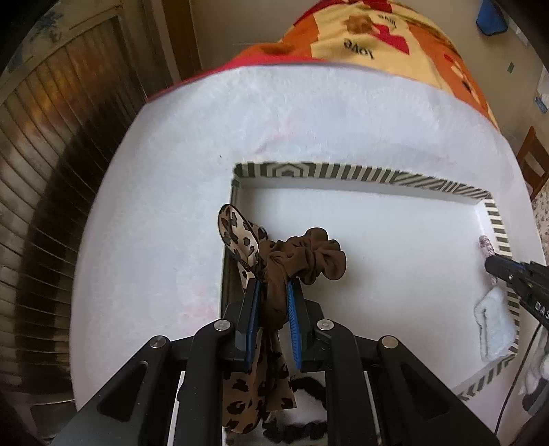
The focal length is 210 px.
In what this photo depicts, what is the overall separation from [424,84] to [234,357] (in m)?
0.385

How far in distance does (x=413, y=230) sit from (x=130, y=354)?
0.952ft

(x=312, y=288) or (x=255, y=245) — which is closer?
(x=255, y=245)

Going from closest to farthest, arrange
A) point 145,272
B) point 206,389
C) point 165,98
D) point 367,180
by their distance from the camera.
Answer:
point 206,389
point 145,272
point 367,180
point 165,98

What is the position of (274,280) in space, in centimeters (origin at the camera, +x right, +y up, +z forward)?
(0.0, -2.6, 11.0)

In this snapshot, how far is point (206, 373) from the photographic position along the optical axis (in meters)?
0.051

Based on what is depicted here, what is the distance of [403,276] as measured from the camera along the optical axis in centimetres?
16.1

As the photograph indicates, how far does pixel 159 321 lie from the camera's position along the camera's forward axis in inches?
5.59

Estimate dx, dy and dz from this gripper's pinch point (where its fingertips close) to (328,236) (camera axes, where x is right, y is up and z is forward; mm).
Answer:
(46, 29, 44)

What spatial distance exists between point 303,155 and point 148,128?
0.674 ft

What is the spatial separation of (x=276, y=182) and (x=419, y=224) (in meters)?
0.153

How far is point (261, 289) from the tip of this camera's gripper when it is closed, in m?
0.023

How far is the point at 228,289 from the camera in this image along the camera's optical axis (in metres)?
0.132

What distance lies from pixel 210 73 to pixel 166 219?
0.671 ft

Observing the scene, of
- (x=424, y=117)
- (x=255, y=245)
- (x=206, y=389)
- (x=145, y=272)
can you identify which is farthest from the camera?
(x=424, y=117)

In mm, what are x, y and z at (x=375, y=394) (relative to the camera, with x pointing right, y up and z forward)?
(36, -58, 51)

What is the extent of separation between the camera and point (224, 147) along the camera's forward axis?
0.209 m

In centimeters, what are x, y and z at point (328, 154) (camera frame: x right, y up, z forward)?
(5.6, 7.9, 20.4)

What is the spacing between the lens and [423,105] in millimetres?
201

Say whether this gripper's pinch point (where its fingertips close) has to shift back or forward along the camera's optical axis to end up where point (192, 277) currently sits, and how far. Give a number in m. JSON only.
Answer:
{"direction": "forward", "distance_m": 0.028}

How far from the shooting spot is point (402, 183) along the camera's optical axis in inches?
7.04

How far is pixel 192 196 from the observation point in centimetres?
18.7

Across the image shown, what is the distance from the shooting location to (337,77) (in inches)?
8.18

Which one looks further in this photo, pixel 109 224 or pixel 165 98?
pixel 165 98

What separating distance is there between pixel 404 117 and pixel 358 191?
136mm

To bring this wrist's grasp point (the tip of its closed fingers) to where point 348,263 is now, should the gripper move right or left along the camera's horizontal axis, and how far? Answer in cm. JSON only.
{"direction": "right", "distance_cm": 6.2}

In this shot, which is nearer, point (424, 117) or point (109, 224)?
point (109, 224)
